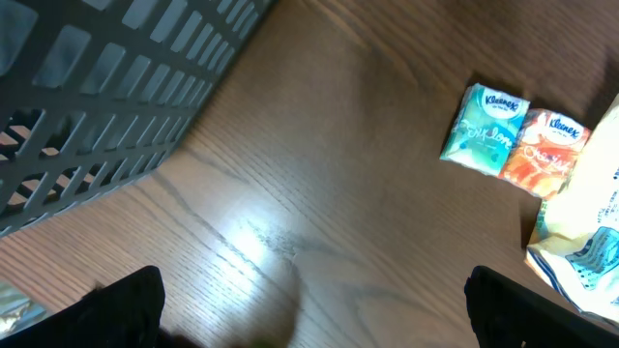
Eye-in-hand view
[request] Give me the range from the camera to the spot at (393, 123). Answer in a sentence.
[reply] It's 0.316 m away.
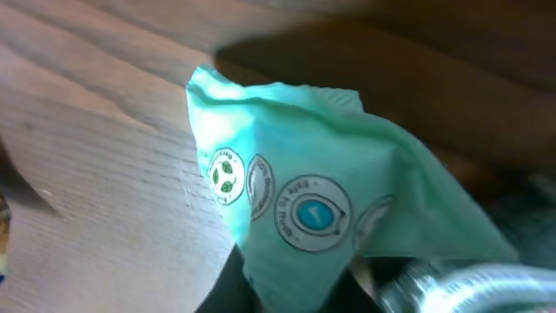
[request] Give me the range from the camera to the spot at (55, 249). Answer in a sentence.
[reply] It's 0.160 m away.
